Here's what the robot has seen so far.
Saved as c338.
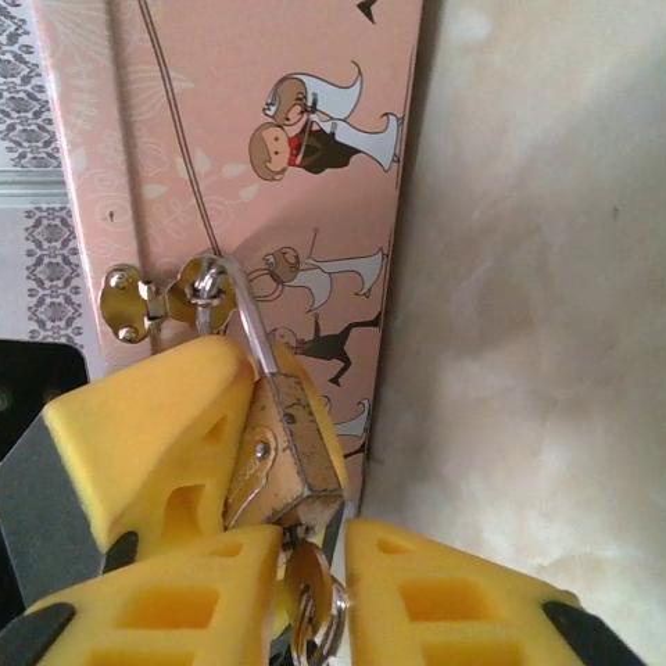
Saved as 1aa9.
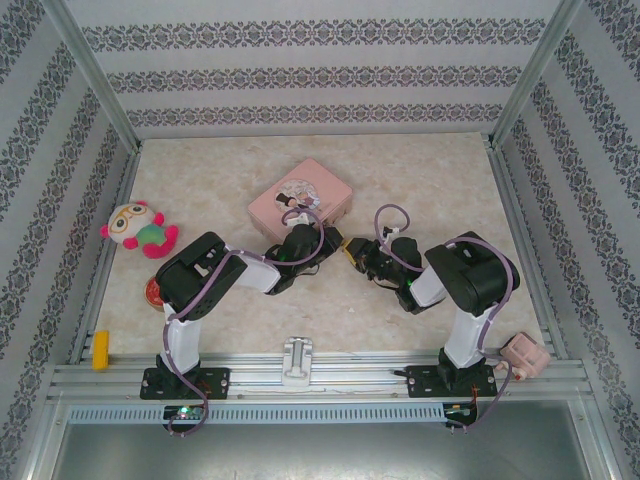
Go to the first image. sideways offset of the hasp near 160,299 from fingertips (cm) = 4 to the left
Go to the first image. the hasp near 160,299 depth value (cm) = 14
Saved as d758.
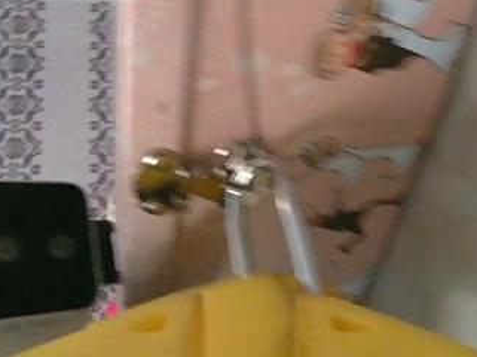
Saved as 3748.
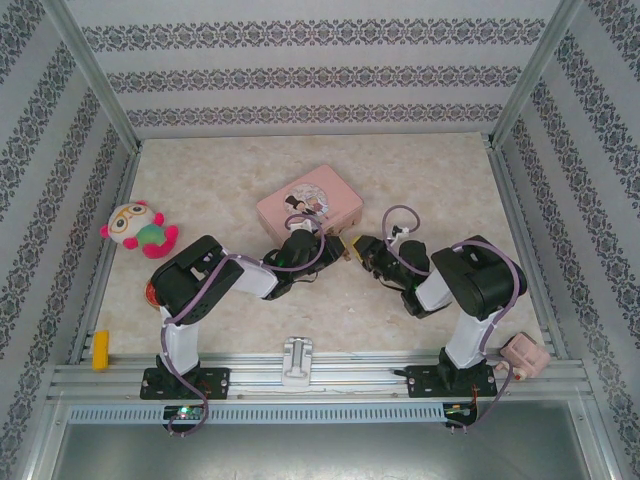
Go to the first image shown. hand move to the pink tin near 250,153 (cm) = 1 to the left; 5 up; 7 forward
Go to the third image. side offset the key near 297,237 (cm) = 1 to the right
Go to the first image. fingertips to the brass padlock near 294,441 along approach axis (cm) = 1
